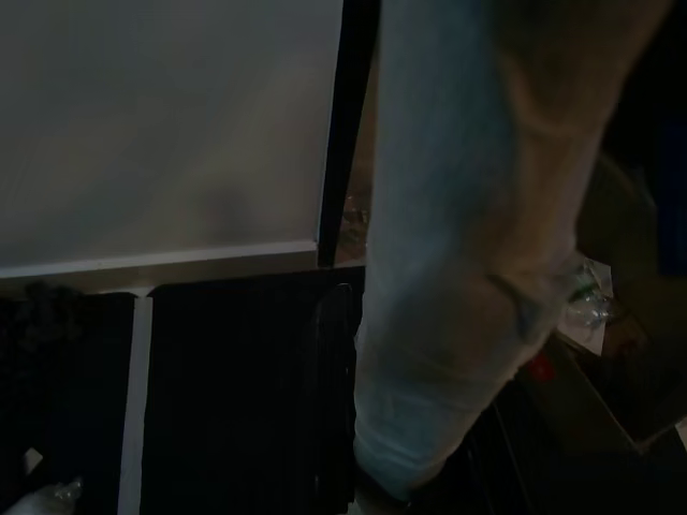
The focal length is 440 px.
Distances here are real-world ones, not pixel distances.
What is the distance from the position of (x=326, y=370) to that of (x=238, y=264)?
737mm

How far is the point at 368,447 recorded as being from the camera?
0.065m

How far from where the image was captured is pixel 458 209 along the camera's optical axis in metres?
0.083

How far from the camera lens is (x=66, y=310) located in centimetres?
72.0

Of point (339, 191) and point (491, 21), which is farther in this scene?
point (339, 191)

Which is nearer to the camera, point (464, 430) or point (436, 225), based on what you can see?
point (464, 430)

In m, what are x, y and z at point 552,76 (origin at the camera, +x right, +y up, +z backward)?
(0.034, 0.030, -0.073)

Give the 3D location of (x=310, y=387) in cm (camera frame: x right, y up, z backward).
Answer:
(-0.5, -2.0, -6.5)

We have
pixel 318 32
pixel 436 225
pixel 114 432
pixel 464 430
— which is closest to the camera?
pixel 464 430

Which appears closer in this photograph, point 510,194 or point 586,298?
point 510,194

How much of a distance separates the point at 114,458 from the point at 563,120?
740 millimetres

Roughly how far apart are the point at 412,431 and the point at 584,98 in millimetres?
62

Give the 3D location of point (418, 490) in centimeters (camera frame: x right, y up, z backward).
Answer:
(1.1, -3.5, -6.5)

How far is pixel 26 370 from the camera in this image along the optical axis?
0.659 m

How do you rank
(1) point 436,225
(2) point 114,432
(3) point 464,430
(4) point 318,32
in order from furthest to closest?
(2) point 114,432 > (4) point 318,32 > (1) point 436,225 > (3) point 464,430

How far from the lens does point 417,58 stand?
0.265 ft

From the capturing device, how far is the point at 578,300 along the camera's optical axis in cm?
79.8

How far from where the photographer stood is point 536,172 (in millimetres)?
79

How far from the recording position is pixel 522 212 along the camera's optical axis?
8.1cm

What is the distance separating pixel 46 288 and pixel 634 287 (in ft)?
3.338

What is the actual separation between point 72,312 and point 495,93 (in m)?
0.817

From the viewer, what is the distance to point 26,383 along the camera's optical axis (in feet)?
2.150

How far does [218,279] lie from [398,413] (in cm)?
77.7
